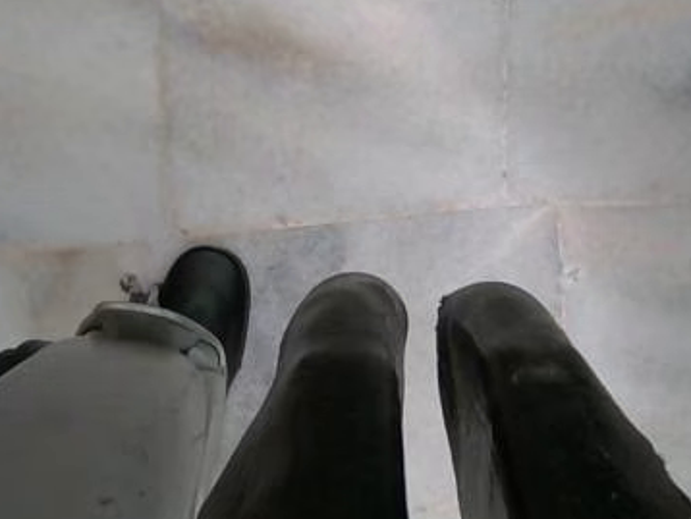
In the real scene, the spot at [205, 261] and the spot at [444, 232] are separated by 8 inches, point to point.
Straight-line distance, the spot at [533, 93] to the spot at [35, 137]: 16 inches.
In this image, the depth of the spot at [35, 137] is roughly 25 inches.
The spot at [396, 143] has a depth from the camera of 26 inches.
In this image, the depth of the spot at [585, 311] is roughly 26 inches.
The spot at [456, 176] and the spot at [585, 311] sit about 7 inches from each other.
